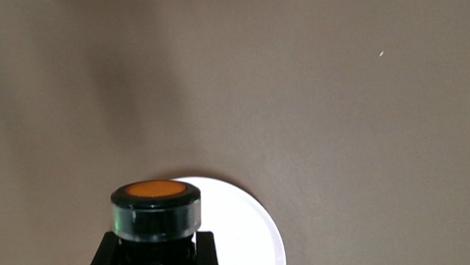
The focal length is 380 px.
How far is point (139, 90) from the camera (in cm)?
40.8
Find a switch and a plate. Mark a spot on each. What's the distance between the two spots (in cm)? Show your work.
Switch: at (157, 210), depth ≈ 13.4 cm
Plate: at (247, 231), depth ≈ 40.2 cm
Difference in the image plane ≈ 11.9 cm
Depth difference = 40.2 - 13.4 = 26.8 cm
Straight-line distance = sqrt(difference in the image plane^2 + depth difference^2) = sqrt(11.9^2 + 26.8^2) = 29.3 cm
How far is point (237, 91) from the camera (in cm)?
40.3
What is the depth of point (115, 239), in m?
0.149
